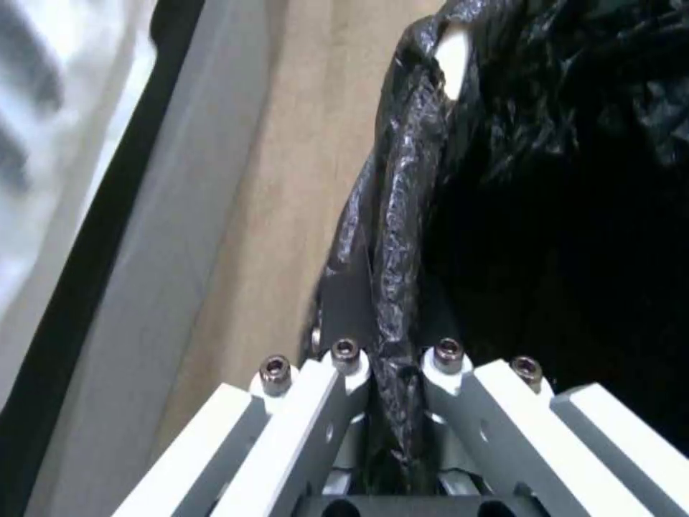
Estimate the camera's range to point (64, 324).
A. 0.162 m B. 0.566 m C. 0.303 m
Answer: C. 0.303 m
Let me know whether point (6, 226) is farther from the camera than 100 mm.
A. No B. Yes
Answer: B. Yes
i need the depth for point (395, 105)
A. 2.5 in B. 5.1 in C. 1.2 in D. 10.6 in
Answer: B. 5.1 in
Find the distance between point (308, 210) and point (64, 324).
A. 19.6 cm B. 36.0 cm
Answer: B. 36.0 cm
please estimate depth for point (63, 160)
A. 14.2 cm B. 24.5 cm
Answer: B. 24.5 cm
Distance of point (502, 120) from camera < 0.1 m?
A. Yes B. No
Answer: B. No
